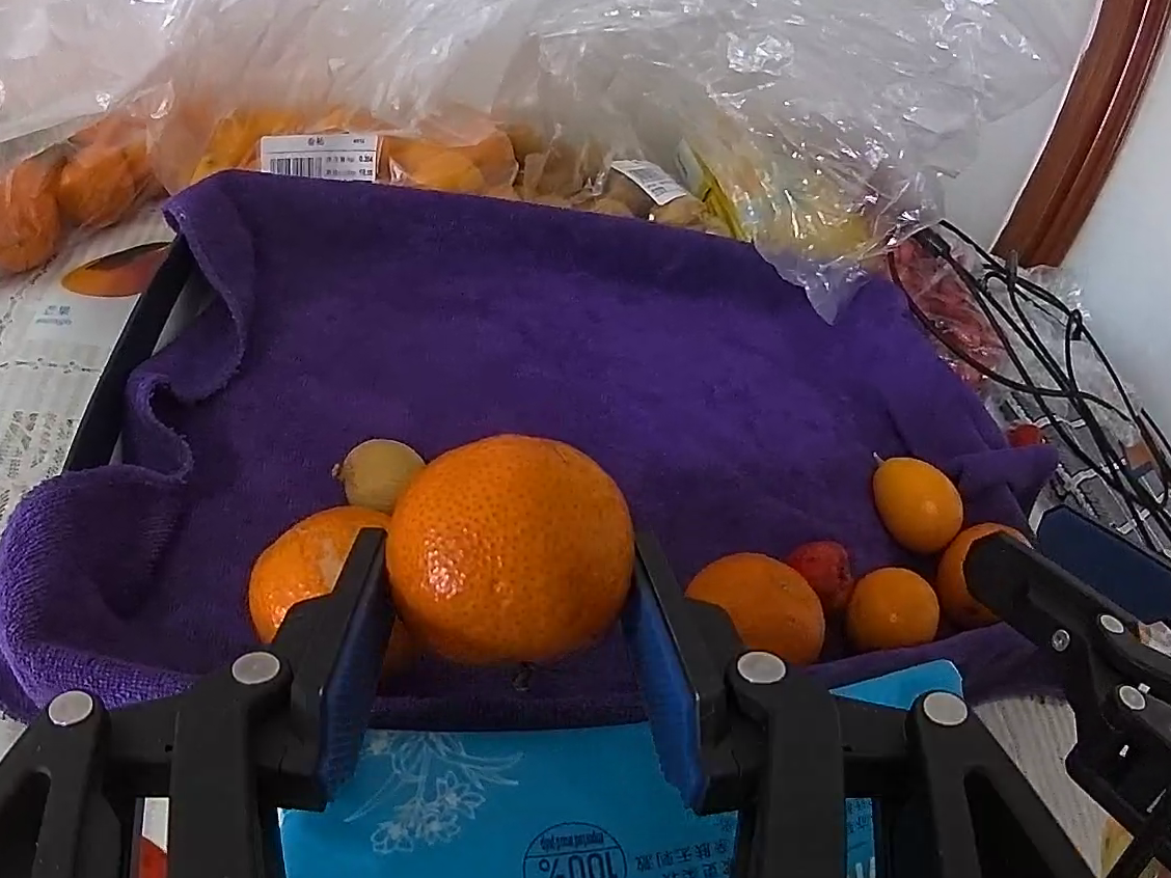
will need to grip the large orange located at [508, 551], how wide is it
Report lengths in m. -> Probably around 0.039m.
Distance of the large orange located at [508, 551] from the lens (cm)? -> The camera is 9.0cm from the large orange located at [508, 551].
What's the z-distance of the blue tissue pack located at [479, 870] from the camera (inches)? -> Maybe 2.9in.
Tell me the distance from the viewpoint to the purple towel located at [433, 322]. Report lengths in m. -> Roughly 0.246m.
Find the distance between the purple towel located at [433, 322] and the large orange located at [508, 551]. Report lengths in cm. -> roughly 16.6cm
